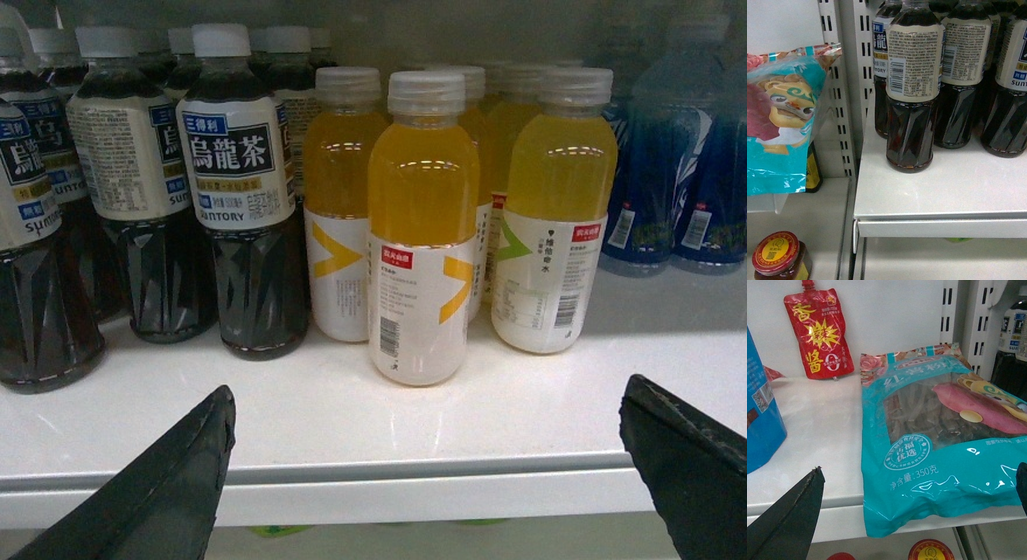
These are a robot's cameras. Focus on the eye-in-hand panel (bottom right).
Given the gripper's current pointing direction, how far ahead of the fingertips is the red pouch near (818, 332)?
14.7 in
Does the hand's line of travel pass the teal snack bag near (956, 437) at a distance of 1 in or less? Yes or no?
no
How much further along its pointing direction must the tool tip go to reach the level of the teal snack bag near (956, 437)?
3.6 in
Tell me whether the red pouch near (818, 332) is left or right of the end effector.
left
